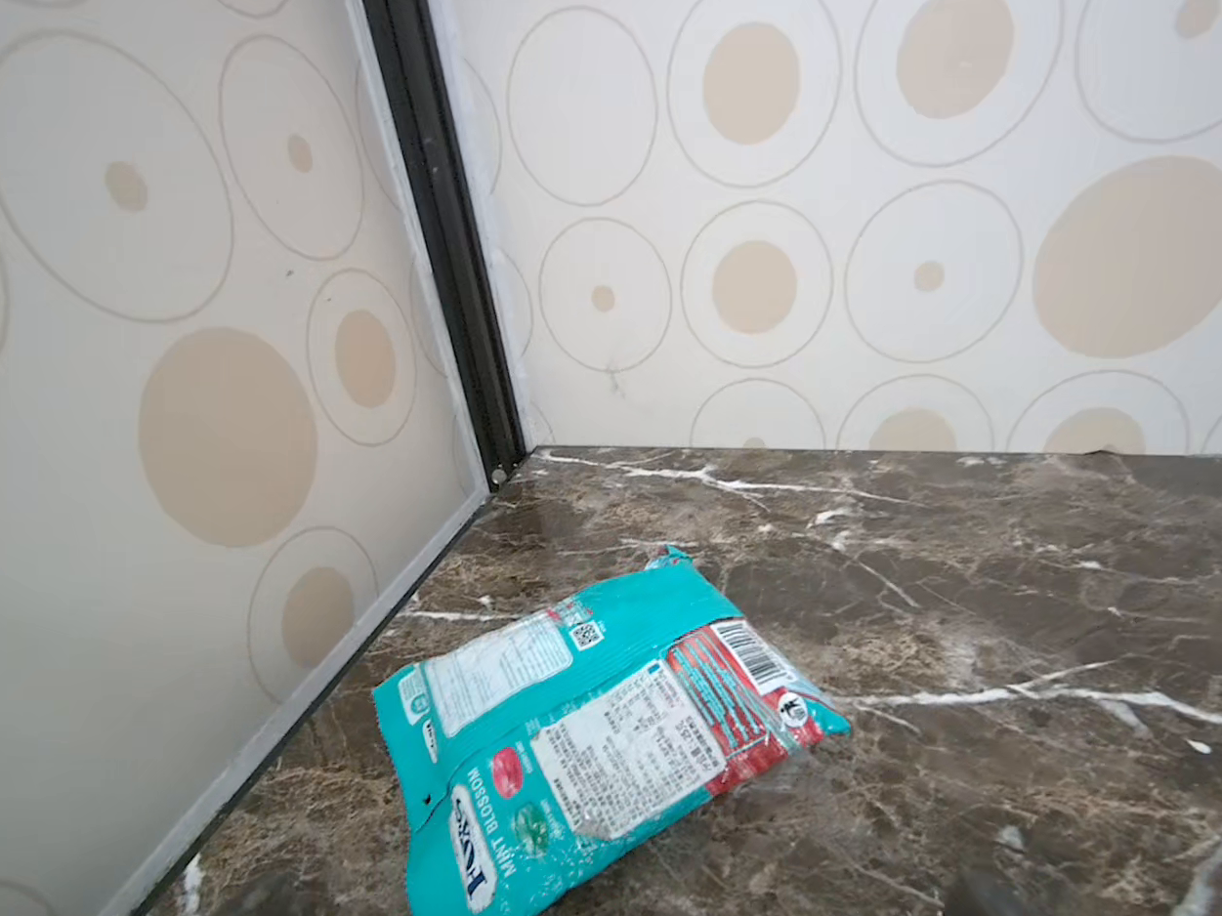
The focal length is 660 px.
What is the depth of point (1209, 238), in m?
0.376
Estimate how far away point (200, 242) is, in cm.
32.4
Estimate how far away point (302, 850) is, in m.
0.253
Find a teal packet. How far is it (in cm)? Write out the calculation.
Pixel: (583, 725)
Opposite edges: (411, 832), (748, 623)
Span in the image = sqrt((748 - 411)**2 + (832 - 623)**2) = 397 px
Actual span ~ 15.1 cm
Distance from the camera = focal length * actual span / span in the image = 660 * 15.1 / 397 = 25.1 cm
